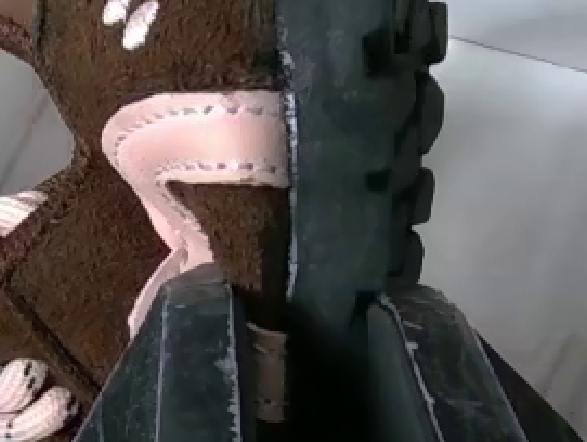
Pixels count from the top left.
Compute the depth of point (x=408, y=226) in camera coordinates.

Approximately 10 centimeters.

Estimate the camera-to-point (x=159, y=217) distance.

That's 11 centimeters.

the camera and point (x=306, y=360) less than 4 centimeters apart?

No

